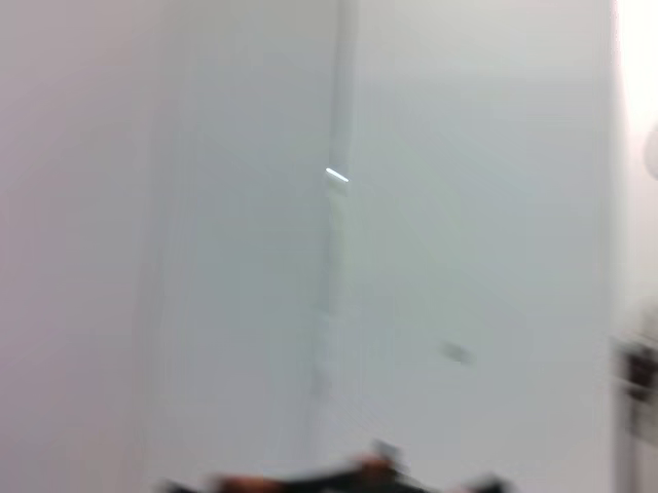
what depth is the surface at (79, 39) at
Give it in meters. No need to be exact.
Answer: 0.62 meters.
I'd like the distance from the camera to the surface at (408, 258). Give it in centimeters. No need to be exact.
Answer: 95 centimeters.
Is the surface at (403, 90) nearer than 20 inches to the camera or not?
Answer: No.
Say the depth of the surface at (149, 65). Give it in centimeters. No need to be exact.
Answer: 69 centimeters.
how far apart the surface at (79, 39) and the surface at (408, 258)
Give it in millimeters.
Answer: 544 millimeters.
